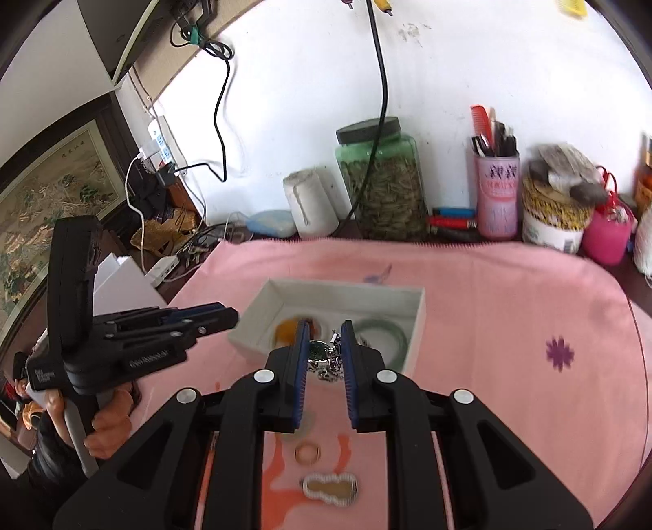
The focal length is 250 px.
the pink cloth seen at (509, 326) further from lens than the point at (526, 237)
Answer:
No
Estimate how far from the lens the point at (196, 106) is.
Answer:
0.421 metres
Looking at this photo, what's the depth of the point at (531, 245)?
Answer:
0.225 metres
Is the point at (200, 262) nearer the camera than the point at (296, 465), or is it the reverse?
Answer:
The point at (296, 465)
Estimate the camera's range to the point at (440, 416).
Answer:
0.061 metres
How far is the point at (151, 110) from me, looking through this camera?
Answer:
0.469 metres
